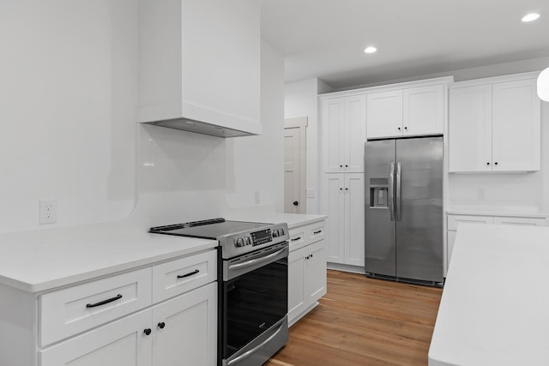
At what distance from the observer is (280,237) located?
7.95 ft

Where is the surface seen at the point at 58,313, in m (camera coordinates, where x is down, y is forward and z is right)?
(0.45, 1.17, -0.74)

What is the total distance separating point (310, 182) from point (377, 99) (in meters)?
1.43

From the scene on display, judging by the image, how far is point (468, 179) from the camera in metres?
4.40

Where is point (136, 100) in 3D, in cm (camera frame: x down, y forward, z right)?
(-52, 217, -88)

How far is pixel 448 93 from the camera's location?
13.9 ft

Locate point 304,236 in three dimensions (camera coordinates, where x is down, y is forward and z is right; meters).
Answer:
(0.47, 2.98, 0.27)

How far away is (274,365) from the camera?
2281mm

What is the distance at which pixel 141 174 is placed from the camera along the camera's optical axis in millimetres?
2160

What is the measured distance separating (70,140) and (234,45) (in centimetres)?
123

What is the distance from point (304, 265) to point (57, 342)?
208 cm

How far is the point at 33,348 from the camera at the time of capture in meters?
1.13

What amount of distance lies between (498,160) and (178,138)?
366 cm

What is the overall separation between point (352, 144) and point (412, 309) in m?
2.21

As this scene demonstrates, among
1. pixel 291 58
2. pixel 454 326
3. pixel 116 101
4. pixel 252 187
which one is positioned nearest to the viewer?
pixel 454 326

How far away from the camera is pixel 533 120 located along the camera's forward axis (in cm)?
383

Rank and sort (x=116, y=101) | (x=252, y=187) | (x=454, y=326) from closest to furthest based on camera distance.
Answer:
(x=454, y=326)
(x=116, y=101)
(x=252, y=187)

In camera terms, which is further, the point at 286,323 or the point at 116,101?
the point at 286,323

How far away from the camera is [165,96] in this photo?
2.04 metres

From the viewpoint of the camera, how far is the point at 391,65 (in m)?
4.34

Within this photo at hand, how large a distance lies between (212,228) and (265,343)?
837 mm

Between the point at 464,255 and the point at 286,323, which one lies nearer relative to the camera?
the point at 464,255
